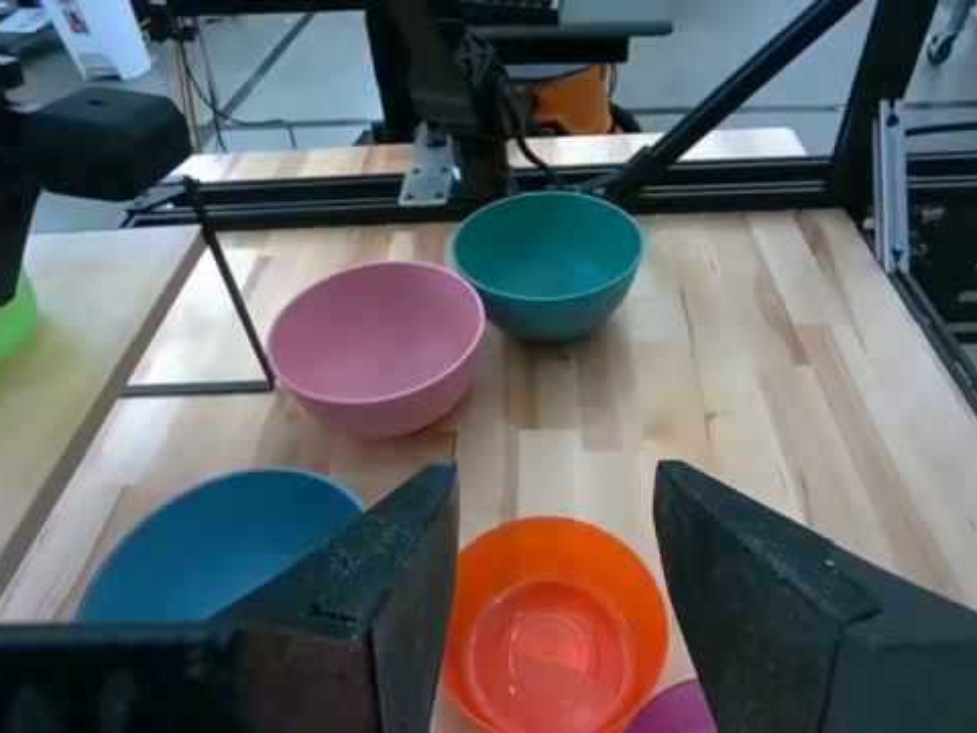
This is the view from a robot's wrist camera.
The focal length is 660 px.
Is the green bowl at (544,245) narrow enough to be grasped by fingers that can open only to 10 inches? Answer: yes
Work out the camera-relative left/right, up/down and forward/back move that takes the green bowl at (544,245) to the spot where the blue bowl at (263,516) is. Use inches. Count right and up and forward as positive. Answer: -6.9, -7.6, -7.9
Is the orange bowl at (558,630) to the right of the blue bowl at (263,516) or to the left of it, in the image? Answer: right
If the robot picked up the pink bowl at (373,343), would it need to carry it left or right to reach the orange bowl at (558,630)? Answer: right
